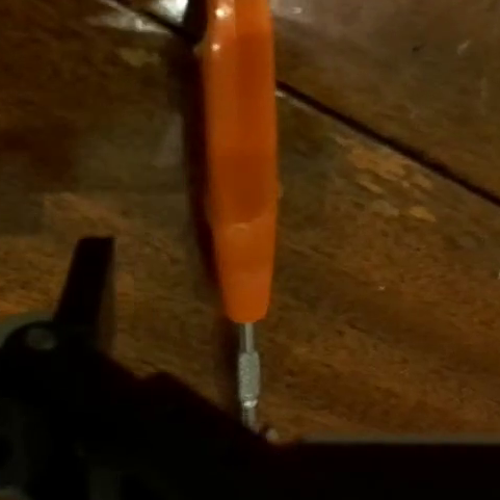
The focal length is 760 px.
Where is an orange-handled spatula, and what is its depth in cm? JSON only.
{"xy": [240, 139], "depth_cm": 17.4}
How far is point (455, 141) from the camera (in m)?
0.206
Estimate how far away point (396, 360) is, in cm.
23.1
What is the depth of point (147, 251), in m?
0.196
